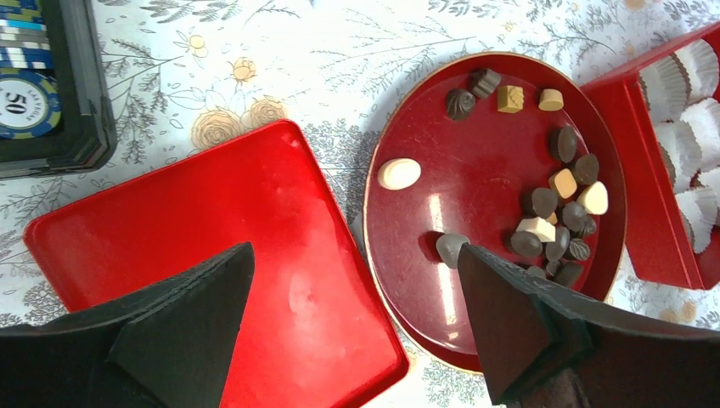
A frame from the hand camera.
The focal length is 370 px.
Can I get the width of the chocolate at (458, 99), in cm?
Approx. 2.6 centimeters.
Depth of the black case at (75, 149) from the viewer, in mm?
Approx. 209 millimeters.
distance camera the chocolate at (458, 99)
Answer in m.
Approx. 0.331 meters.
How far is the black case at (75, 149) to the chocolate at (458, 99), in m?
Approx. 0.289 meters.
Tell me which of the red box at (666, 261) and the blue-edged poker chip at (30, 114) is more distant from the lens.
The red box.
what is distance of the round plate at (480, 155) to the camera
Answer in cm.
Approx. 35.8 centimeters.
